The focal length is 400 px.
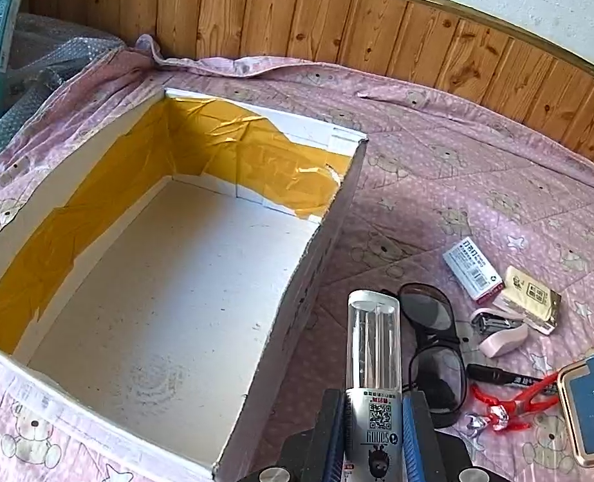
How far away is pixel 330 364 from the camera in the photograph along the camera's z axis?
0.314m

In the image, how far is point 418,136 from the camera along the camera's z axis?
24.30 inches

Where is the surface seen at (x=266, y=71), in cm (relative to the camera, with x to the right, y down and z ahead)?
(-6.4, -30.6, 67.1)

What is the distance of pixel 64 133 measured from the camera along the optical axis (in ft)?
1.727

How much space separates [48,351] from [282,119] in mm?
300

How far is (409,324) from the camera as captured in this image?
0.349m

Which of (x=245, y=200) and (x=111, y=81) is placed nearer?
(x=245, y=200)

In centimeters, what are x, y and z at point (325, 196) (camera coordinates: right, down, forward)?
(2.8, -4.5, 40.6)

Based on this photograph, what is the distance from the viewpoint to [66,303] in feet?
1.071

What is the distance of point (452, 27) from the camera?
1.872 ft

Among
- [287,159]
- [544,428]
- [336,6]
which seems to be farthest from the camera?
[336,6]

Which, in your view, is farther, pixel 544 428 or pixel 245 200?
pixel 245 200

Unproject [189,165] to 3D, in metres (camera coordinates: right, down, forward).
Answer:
(-0.125, -0.088, 0.440)

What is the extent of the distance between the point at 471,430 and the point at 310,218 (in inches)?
10.55

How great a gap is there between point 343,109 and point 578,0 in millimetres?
469

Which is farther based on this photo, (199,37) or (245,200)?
(199,37)

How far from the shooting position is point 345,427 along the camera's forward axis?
10.5cm

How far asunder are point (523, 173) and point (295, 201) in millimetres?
438

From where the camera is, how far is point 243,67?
67.3 centimetres

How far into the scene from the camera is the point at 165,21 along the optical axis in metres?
0.663

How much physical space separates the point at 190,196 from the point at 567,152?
0.687m

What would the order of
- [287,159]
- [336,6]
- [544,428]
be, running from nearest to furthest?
[544,428] → [287,159] → [336,6]

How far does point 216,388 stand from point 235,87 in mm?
521
